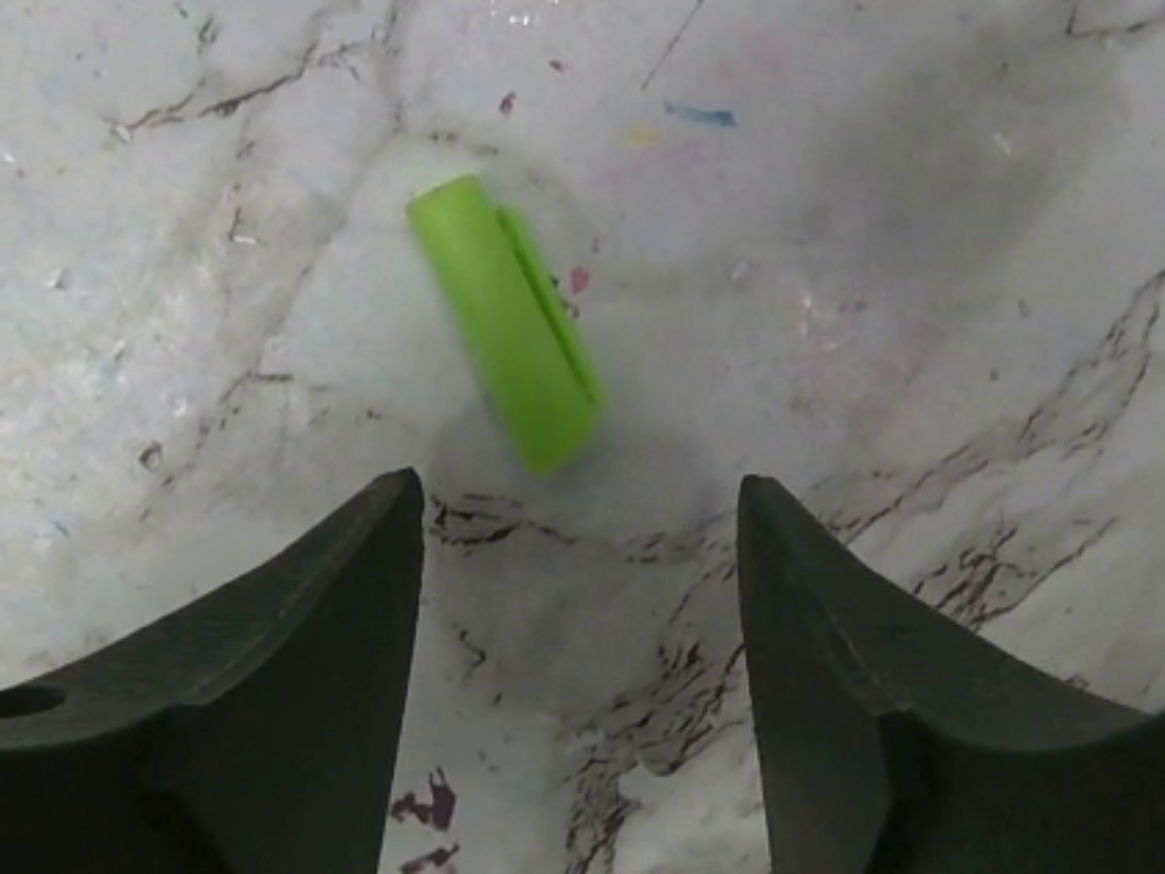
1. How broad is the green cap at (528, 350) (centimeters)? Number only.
1.5
